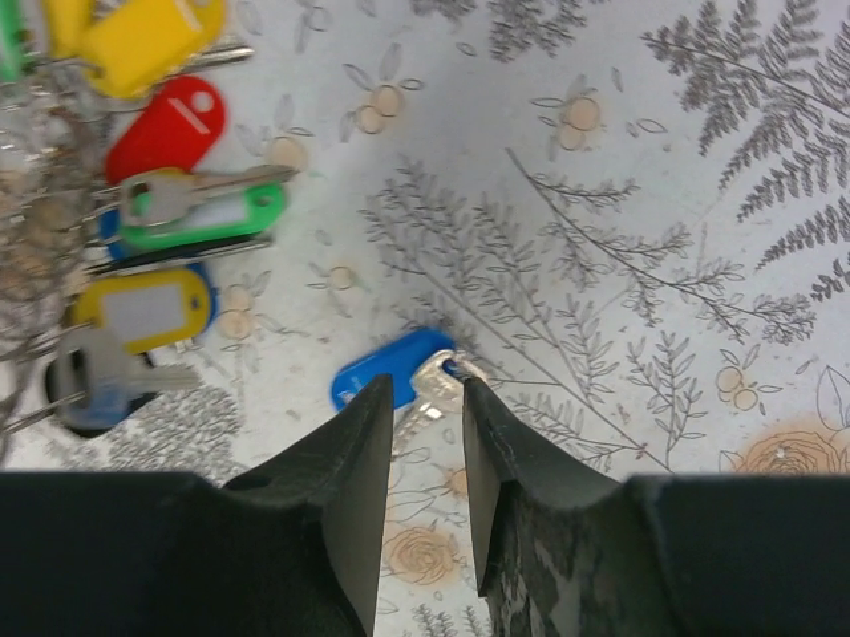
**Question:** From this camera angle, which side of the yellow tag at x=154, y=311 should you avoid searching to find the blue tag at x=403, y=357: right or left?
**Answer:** Left.

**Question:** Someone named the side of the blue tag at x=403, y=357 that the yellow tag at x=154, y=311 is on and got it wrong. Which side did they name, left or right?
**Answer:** Right.

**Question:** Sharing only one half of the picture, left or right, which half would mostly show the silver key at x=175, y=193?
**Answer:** Left.

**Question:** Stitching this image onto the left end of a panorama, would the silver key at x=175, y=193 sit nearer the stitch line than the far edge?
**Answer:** No.

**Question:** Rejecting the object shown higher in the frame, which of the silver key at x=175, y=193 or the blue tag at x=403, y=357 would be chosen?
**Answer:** The blue tag.

